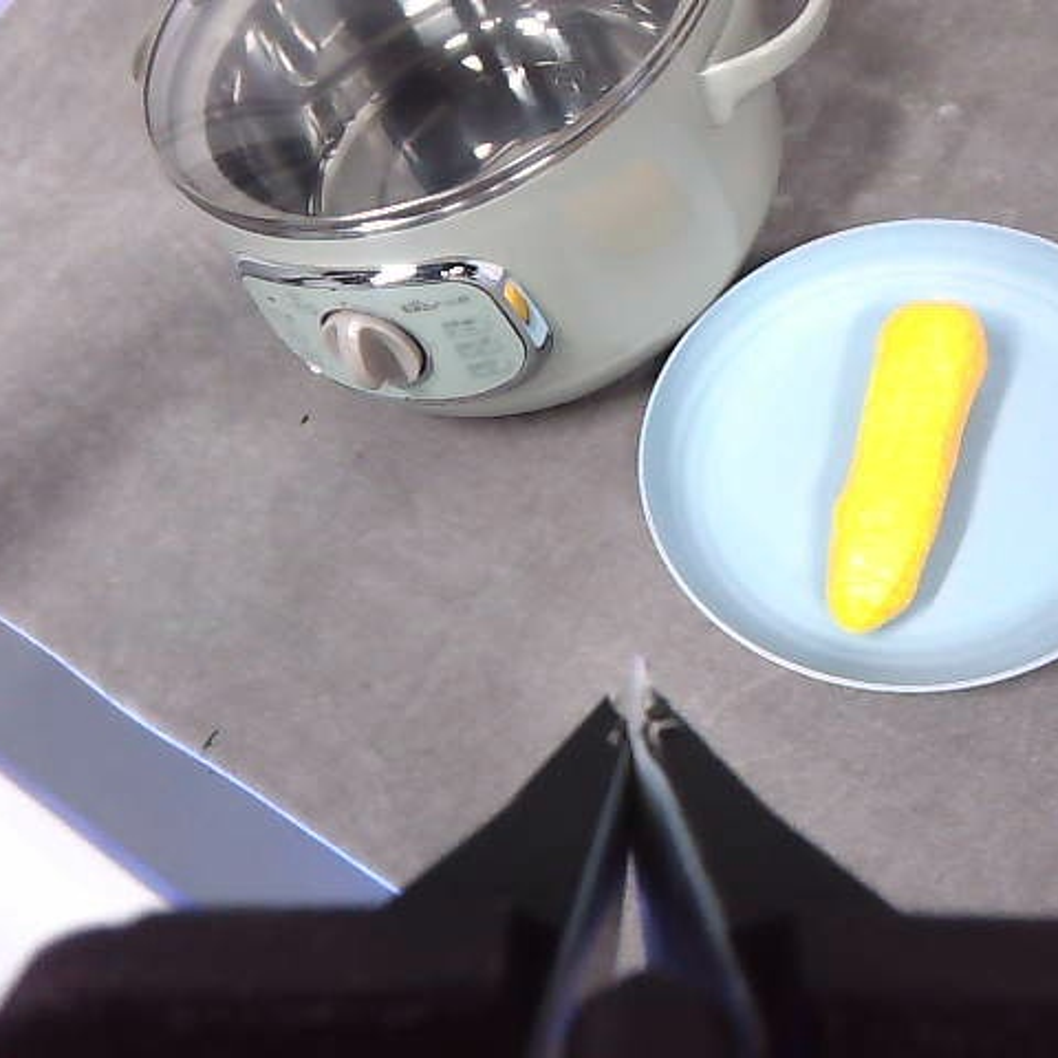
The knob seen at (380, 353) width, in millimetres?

The knob seen at (380, 353): about 35 millimetres.

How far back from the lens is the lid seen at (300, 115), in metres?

Roughly 0.427 metres.

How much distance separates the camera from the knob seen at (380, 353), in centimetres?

It's about 35.5 centimetres away.

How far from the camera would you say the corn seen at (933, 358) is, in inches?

Roughly 14.2 inches from the viewpoint.

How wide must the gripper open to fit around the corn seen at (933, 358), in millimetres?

34 millimetres, roughly.

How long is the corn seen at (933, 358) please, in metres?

It comes to about 0.128 metres.

